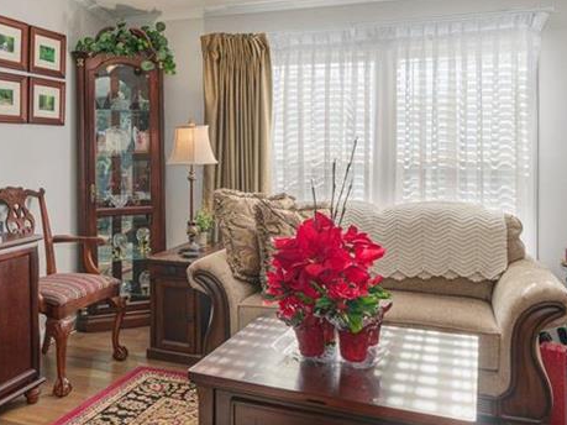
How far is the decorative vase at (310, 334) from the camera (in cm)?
187.9
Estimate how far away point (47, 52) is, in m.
3.362
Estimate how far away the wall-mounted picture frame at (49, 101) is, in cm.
337.0
